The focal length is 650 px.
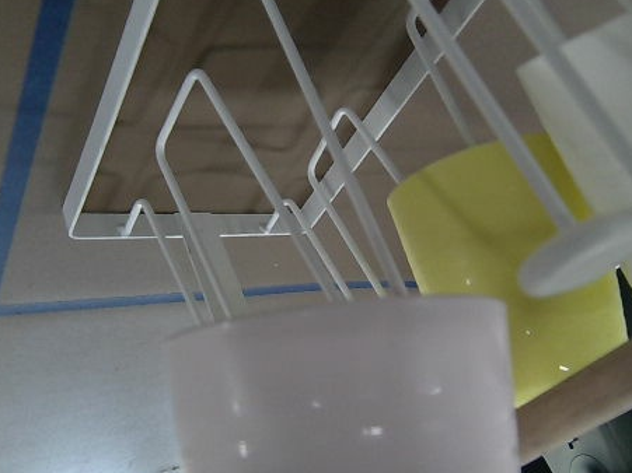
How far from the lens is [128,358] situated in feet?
1.43

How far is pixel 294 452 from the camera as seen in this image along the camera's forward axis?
9.0 centimetres

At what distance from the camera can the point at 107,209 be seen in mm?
299

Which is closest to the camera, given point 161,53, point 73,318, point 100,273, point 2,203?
point 161,53

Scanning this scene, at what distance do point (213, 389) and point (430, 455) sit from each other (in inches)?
1.31

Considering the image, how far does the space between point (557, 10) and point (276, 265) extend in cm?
21.0

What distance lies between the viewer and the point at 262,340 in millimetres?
92

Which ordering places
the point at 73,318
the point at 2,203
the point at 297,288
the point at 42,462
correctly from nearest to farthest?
the point at 2,203 < the point at 73,318 < the point at 297,288 < the point at 42,462

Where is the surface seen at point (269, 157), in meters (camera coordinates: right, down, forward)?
(-0.022, -0.038, 0.314)

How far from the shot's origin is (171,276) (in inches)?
14.58

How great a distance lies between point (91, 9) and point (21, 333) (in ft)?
0.71

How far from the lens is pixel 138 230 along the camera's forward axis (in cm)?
30.6

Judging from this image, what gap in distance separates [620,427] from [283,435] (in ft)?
2.03

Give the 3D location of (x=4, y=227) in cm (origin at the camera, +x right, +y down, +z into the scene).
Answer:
(-13.7, -0.4, 28.3)

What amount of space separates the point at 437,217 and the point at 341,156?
0.07m

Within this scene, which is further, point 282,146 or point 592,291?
point 282,146

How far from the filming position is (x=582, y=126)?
0.17 m

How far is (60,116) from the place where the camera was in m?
0.25

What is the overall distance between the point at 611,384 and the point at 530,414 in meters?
0.03

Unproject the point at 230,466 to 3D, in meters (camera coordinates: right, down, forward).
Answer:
(-0.013, 0.034, 0.095)

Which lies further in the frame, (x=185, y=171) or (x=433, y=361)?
(x=185, y=171)

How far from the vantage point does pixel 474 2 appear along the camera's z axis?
26.5 centimetres

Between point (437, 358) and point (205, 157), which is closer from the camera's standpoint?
point (437, 358)
